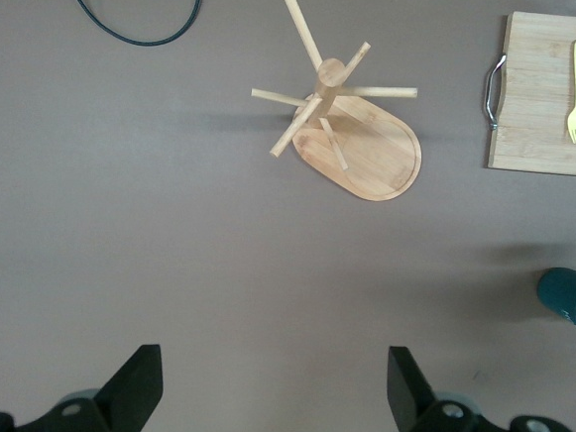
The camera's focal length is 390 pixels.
camera-to-spot at pixel (520, 380) distance: 65.3 centimeters.
camera-to-spot at pixel (177, 28) distance: 61.1 centimeters.
camera-to-spot at pixel (313, 419) distance: 66.6 centimeters.
